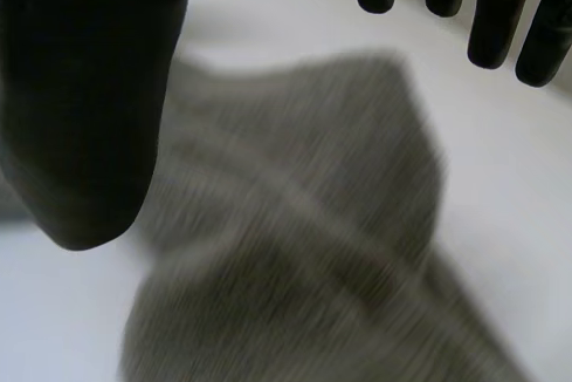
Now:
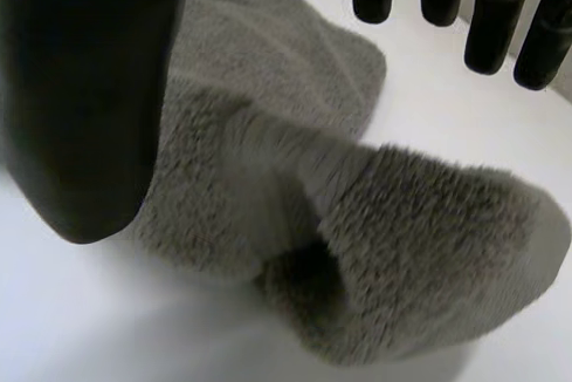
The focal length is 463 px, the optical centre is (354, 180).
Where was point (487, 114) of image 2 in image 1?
out of view
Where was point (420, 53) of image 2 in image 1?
[520, 145]
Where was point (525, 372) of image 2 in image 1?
out of view
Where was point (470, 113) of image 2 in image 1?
out of view
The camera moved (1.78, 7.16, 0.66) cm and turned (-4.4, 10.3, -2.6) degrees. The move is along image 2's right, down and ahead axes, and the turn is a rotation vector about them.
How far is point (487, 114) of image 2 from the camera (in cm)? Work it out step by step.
Same point in image 1: out of view, so can't triangulate
Depth by eye ≈ 47.6 cm
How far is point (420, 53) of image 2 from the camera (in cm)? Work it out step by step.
Same point in image 1: (520, 145)
Lens distortion: small
Without the rotation = (520, 145) rotated by (4.4, -10.3, 2.6) degrees = (434, 117)
Shift in y = 117 - 53 = 64 px
Pixels from centre = 117 - 180 = -63 px
Depth = (focal length · move down - pixels from centre · move ahead) / shift = (463 · 7.16 - (-63) · 0.66) / 64 = (3315.08 - (-41.58)) / 64 = 3356.66 / 64 = 52.4 cm
